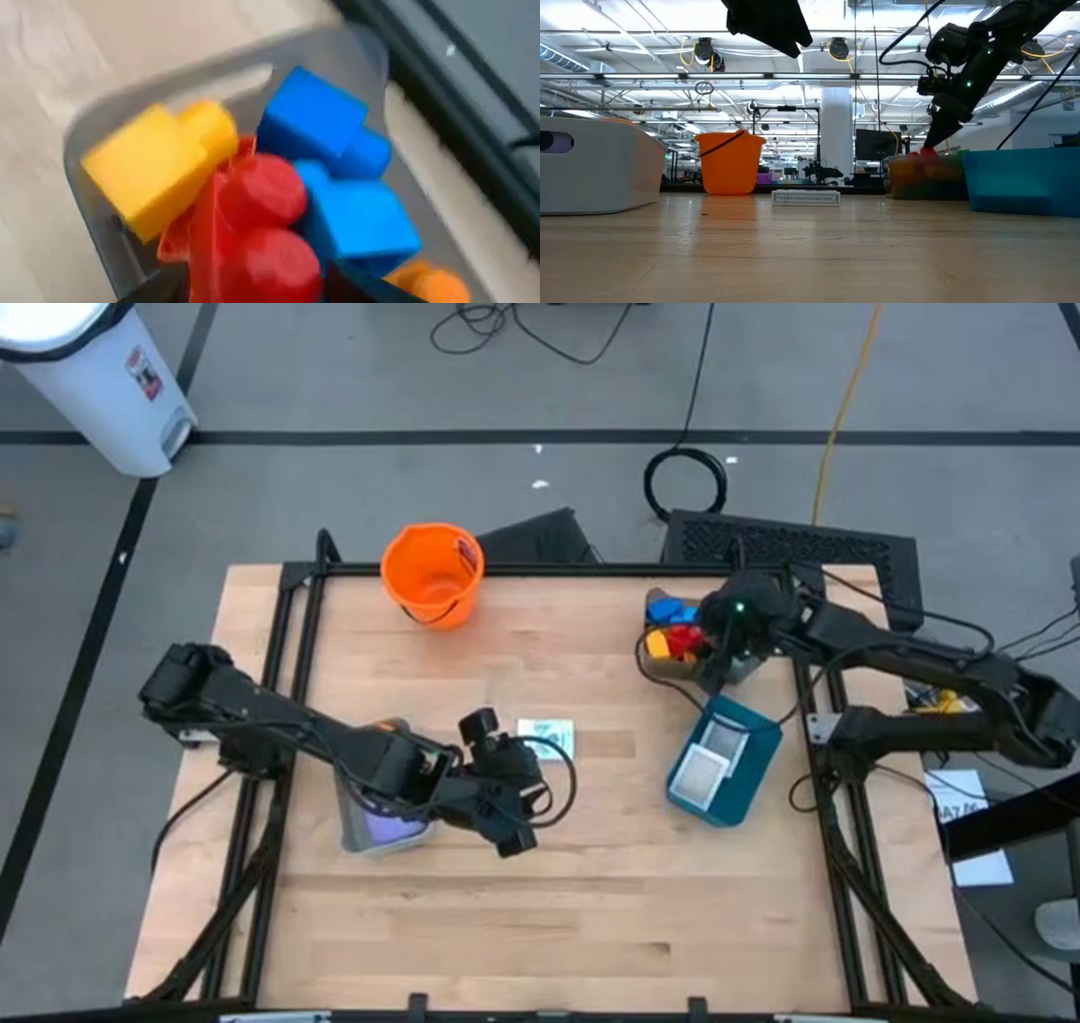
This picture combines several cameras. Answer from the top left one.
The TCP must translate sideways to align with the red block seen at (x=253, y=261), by 0.001 m to the left.
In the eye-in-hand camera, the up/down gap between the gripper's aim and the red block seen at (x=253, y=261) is 0.003 m up.
